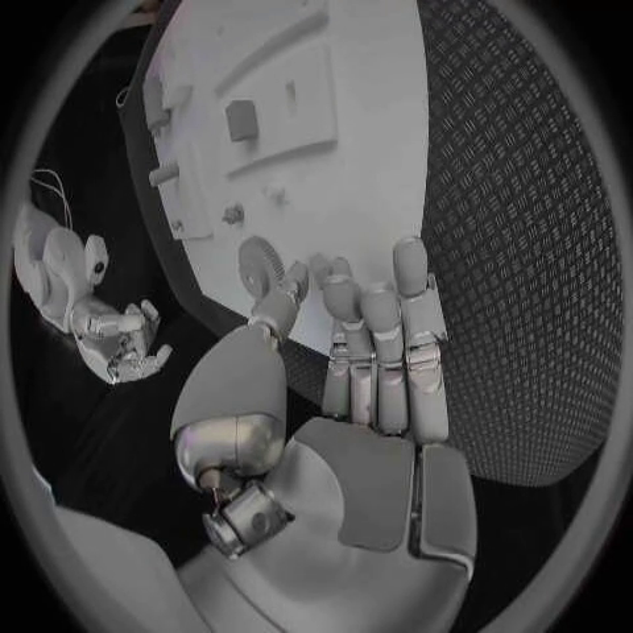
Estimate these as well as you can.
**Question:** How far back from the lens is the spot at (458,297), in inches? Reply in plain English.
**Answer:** Its depth is about 3.8 inches.

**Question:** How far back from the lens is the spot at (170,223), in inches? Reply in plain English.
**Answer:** Its depth is about 9.3 inches.

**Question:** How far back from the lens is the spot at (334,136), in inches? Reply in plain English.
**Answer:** Its depth is about 3.2 inches.

